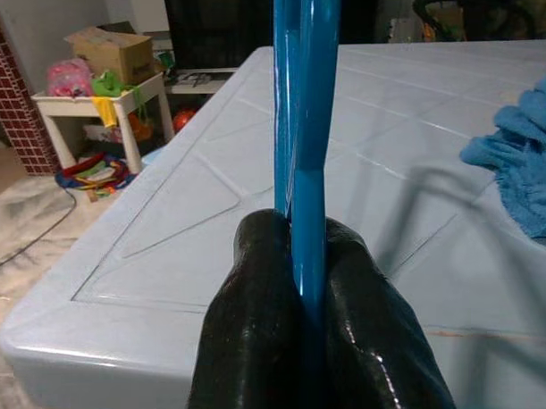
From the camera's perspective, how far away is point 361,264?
6.8cm

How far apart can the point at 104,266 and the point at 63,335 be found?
0.045 meters

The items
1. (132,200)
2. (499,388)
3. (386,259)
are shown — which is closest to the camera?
(499,388)

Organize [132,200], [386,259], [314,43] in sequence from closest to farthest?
[314,43]
[386,259]
[132,200]

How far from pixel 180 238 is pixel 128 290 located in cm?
4.6

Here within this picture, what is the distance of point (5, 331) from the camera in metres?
0.158

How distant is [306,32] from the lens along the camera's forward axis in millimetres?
69

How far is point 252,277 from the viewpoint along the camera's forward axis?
0.214ft

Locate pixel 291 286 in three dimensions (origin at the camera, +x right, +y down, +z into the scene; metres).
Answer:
(0.003, 0.015, 0.066)

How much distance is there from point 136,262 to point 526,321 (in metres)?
0.192

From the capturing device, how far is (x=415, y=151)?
31.4 centimetres

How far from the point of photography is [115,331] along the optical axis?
159 millimetres

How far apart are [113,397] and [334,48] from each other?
16.4 centimetres

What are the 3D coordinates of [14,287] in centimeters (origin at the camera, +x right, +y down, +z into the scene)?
(-86.0, 27.6, 121.2)

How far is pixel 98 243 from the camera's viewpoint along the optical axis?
0.213 meters

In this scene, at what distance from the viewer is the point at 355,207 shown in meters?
0.242

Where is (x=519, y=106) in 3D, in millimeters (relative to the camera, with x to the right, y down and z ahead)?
(178, -71, 262)

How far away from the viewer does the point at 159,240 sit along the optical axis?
0.707ft

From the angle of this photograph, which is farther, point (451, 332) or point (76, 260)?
point (76, 260)

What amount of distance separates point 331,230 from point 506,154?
0.246 meters

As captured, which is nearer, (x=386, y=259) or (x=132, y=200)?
(x=386, y=259)

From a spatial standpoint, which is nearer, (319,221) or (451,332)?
(319,221)

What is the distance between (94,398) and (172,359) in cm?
4.4
